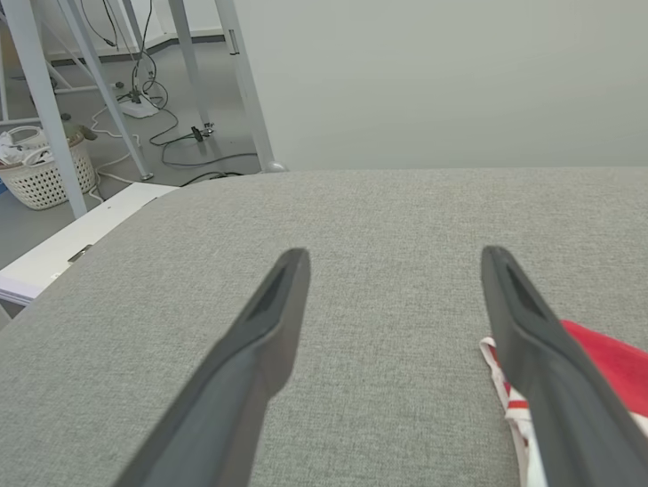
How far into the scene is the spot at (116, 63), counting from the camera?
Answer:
about 251.7 centimeters
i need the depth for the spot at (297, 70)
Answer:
about 63.4 centimeters
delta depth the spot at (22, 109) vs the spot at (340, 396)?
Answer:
about 204.5 centimeters
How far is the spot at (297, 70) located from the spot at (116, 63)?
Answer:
about 231.8 centimeters
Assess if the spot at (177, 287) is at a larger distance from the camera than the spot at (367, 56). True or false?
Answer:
false
